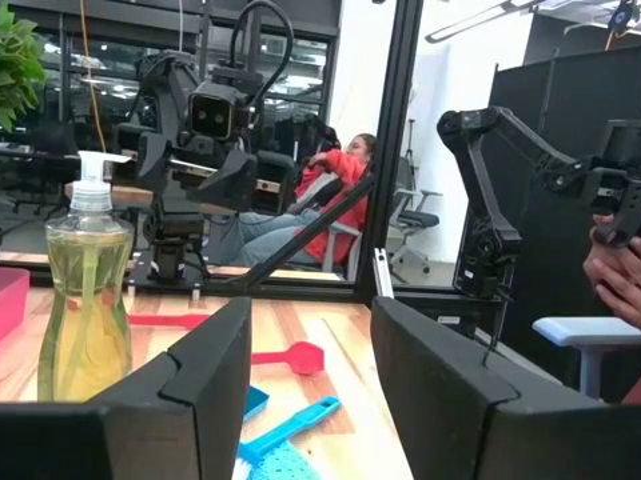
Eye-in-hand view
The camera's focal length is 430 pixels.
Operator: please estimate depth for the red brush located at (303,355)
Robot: 0.524 metres
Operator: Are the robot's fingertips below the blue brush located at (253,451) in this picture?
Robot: No
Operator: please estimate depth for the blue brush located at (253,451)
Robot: 0.346 metres
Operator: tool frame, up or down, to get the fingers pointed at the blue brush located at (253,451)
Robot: Down
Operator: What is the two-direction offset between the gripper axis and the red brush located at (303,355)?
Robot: Right by 0.023 metres / down by 0.250 metres
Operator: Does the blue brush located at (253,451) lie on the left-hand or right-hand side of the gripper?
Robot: Left
